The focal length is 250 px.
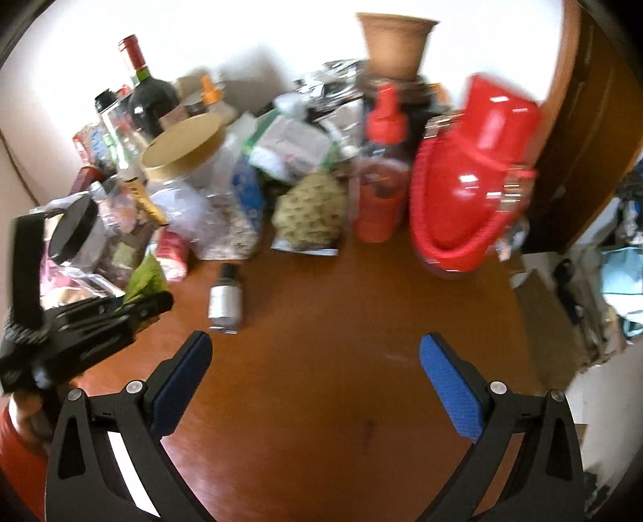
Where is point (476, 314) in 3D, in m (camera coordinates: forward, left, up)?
(0.221, -0.174, -0.053)

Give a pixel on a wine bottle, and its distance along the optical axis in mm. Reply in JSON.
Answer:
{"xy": [147, 88], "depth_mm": 189}

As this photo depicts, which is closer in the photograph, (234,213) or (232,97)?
(234,213)

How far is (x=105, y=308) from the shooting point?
11.6cm

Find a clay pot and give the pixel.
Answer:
(396, 40)

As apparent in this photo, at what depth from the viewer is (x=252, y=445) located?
0.606 feet

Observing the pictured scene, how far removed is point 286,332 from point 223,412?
109mm

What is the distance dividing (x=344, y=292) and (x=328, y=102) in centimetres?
31.0

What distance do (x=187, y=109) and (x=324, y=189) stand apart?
0.768 ft

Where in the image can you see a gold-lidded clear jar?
(200, 188)

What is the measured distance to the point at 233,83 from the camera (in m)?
0.34

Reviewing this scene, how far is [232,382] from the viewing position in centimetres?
21.9

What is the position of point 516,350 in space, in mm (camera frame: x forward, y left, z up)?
(191, -221, -93)

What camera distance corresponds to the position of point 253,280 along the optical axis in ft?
0.90

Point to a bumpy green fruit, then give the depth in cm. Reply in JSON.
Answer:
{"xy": [311, 212], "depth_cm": 24.6}

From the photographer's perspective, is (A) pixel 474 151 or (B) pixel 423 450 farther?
(B) pixel 423 450

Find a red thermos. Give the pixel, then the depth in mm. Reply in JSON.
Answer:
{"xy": [470, 176], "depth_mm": 149}

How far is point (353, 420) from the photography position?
0.624 feet

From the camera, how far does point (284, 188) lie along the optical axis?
304 mm

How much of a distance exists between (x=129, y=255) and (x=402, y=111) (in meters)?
0.34

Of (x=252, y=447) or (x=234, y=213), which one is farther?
(x=234, y=213)

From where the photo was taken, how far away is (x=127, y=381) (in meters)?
0.22

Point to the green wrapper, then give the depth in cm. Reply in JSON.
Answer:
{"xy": [147, 278], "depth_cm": 16.9}
